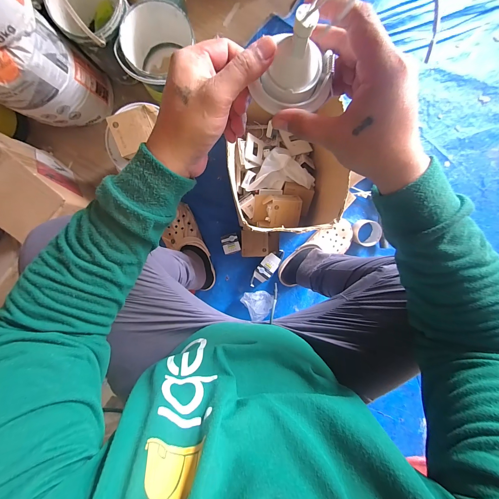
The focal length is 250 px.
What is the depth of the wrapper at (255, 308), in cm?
81.0
